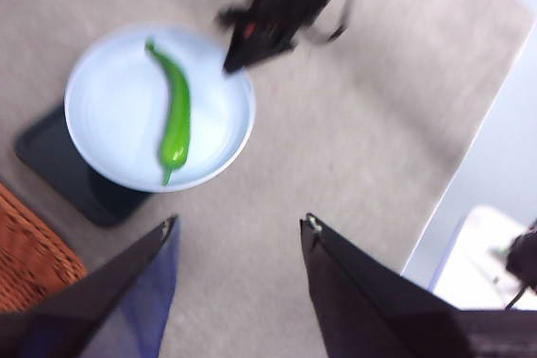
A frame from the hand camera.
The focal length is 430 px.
> How far forward along the gripper's axis does the plate at pixel 111,95 sit relative to the gripper's fingertips?
a: 259 mm b: 516 mm c: 728 mm d: 366 mm
d
> The plate at pixel 111,95: left or right of the hand?
a: left b: right
a
